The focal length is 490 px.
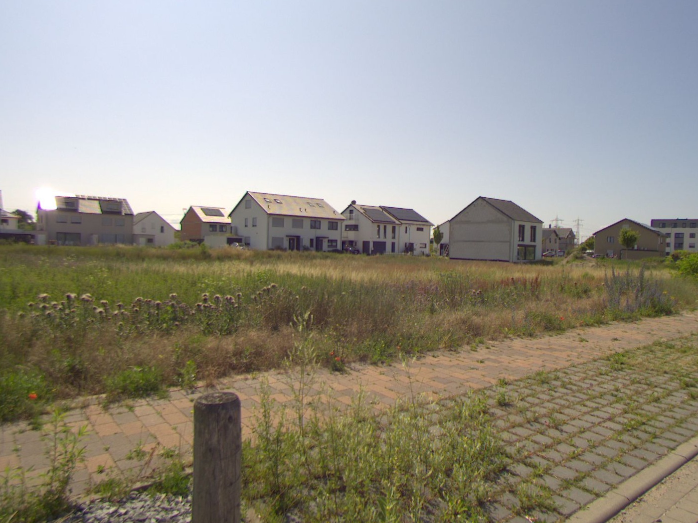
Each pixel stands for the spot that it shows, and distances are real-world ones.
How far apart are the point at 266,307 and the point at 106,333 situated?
2.04 m

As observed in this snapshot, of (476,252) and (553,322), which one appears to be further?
(476,252)

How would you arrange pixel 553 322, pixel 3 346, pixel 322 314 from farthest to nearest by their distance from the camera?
1. pixel 553 322
2. pixel 322 314
3. pixel 3 346

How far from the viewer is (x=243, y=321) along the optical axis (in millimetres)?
7209

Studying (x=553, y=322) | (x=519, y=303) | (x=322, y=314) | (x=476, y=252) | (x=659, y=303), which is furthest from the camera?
(x=476, y=252)

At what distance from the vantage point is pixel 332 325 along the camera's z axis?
7.11 m

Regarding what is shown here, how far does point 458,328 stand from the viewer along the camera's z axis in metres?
7.29

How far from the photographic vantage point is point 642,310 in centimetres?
1104

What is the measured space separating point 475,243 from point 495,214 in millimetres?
5431

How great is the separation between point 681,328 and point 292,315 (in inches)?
287

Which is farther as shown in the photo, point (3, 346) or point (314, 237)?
point (314, 237)

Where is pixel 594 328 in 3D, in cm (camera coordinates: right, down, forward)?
(447, 117, 883)

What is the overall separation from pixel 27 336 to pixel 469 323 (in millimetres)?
5784

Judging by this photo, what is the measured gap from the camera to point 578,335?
26.4 ft

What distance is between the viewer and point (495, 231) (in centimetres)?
7249

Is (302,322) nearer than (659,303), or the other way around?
(302,322)

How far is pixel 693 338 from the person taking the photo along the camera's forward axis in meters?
8.12

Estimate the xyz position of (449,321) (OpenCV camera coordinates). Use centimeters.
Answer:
(158, 90, 768)

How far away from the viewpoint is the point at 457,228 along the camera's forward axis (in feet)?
257

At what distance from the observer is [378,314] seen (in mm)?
7130

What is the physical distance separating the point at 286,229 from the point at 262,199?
587 cm

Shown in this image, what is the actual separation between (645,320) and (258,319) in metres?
7.87

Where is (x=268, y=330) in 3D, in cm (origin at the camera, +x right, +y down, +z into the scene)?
(-114, 95, 715)
